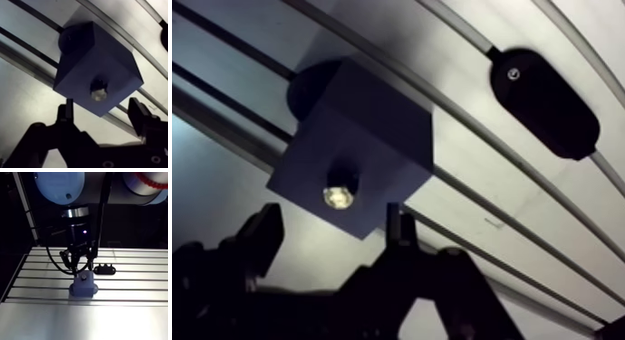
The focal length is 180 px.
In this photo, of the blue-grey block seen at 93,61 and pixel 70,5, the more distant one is pixel 70,5.
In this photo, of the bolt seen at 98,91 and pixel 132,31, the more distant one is pixel 132,31.
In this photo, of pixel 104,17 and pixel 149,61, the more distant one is pixel 149,61.
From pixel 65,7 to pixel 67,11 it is 0.6 centimetres.
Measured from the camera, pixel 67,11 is 21.7 centimetres away.
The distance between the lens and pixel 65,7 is 21.4 centimetres.
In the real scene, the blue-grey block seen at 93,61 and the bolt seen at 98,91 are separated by 3.2 centimetres, point to point.
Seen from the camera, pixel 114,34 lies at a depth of 23.6 centimetres.
